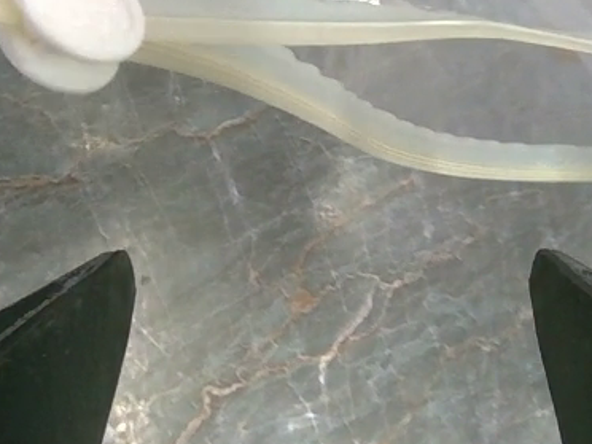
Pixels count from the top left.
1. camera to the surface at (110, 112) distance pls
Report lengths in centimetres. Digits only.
20.7
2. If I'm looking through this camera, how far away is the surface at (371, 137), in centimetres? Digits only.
26.2
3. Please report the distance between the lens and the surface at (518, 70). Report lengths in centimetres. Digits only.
30.0
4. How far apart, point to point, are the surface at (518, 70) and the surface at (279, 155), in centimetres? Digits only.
12.9
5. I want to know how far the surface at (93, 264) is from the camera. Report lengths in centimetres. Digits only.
13.7
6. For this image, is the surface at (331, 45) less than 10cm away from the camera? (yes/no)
No
